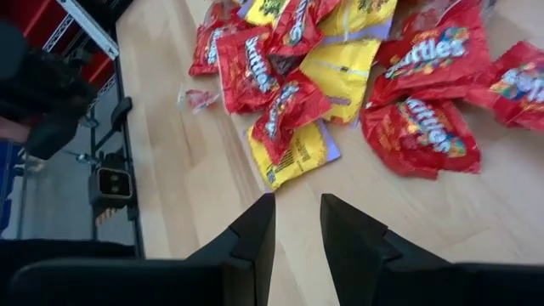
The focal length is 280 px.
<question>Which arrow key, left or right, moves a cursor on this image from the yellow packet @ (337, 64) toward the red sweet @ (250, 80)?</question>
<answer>Left.</answer>
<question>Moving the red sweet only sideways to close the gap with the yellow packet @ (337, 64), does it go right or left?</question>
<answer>Right.</answer>
